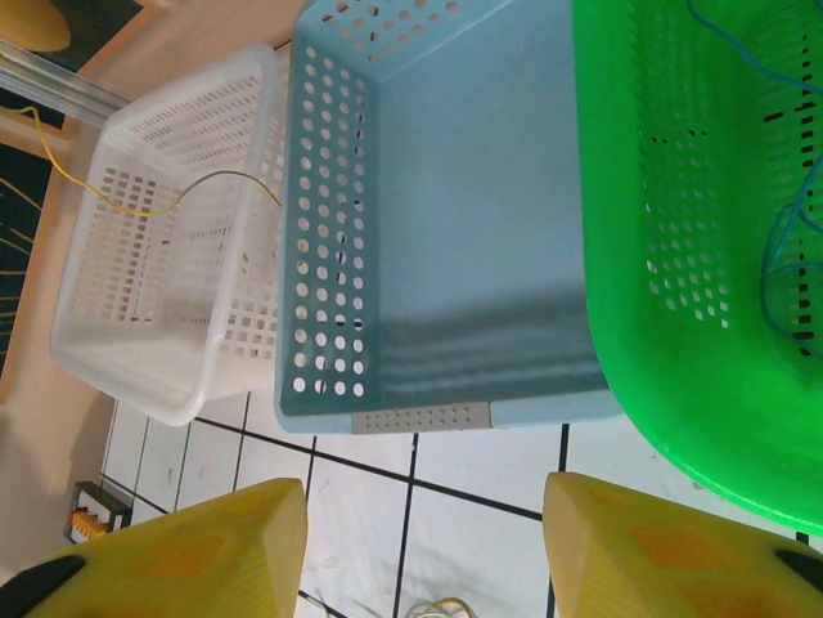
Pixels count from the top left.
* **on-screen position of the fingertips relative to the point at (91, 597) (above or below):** above
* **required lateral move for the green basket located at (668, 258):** right
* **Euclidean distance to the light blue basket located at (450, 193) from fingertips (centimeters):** 28
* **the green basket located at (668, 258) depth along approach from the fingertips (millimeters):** 104
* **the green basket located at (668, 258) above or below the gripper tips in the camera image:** above
